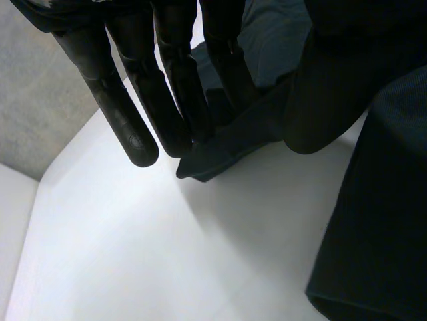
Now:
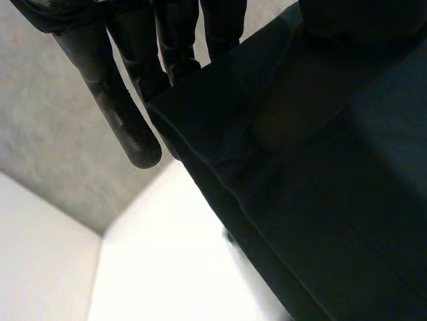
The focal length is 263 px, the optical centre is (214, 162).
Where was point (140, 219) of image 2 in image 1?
[84, 155]
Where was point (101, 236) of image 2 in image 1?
[39, 180]
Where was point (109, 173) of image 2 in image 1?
[39, 100]
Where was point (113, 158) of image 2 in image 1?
[41, 78]
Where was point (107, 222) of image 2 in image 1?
[47, 164]
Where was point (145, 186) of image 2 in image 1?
[91, 117]
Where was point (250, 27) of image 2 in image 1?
out of view
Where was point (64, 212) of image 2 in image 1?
out of view
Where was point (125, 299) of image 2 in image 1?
[62, 254]
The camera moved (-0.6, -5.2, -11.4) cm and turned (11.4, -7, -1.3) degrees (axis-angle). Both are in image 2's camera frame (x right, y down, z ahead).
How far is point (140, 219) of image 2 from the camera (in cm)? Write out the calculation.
Same point in image 1: (84, 155)
Lens distortion: small
With the camera's turn undone = (84, 155) rotated by (-11.4, 7, 1.3) degrees = (120, 204)
Shift in x = 120 - 140 = -20 px
Pixels from centre = 120 - 214 = -94 px
Depth = (focal length × move right - pixels from centre × move ahead) / shift = (263 × (-0.6) - (-94) × (-11.4)) / (-20) = (-157.8 - 1071.6) / (-20) = -1229.4 / (-20) = 61.5 cm
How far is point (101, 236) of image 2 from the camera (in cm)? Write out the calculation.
Same point in image 1: (39, 180)
Lens distortion: small
With the camera's turn undone = (39, 180) rotated by (-11.4, 7, 1.3) degrees = (77, 227)
Shift in x = 77 - 101 = -24 px
Pixels from centre = 77 - 214 = -137 px
Depth = (focal length × move right - pixels from centre × move ahead) / shift = (263 × (-0.6) - (-137) × (-11.4)) / (-24) = (-157.8 - 1561.8) / (-24) = -1719.6 / (-24) = 71.6 cm
